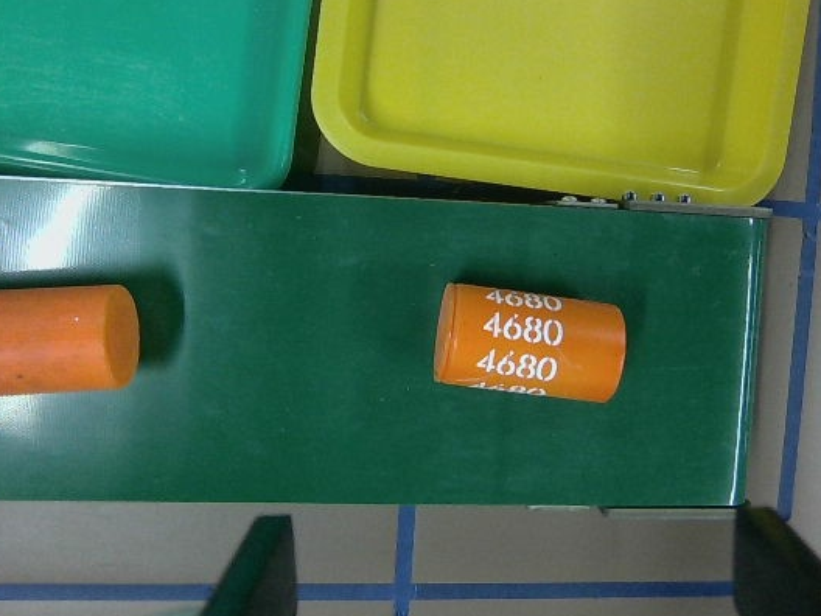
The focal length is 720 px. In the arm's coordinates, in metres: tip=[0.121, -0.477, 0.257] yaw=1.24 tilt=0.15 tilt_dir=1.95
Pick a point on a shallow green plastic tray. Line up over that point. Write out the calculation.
Shallow green plastic tray: pixel (132, 25)
Spot straight below the gripper: (436, 381)
Gap right in the image ≈ -0.153 m
Gap up in the image ≈ 0.189 m
Image right, in the arm's axes = (cos(yaw), sin(yaw)) = (cos(1.24), sin(1.24)) = (0.325, 0.946)
Image up, in the arm's axes = (-sin(yaw), cos(yaw)) = (-0.946, 0.325)
Move = gap right · image right + gap up · image up = -0.153 · (0.325, 0.946) + 0.189 · (-0.946, 0.325) = (-0.229, -0.083) m
New position = tip + move = (0.121, -0.477) + (-0.229, -0.083) = (-0.108, -0.560) m
Length of the move = √((-0.229)² + (-0.083)²) = 0.244 m
Lined up already (within 0.02 m)? 0.244 ≥ 0.02, so no
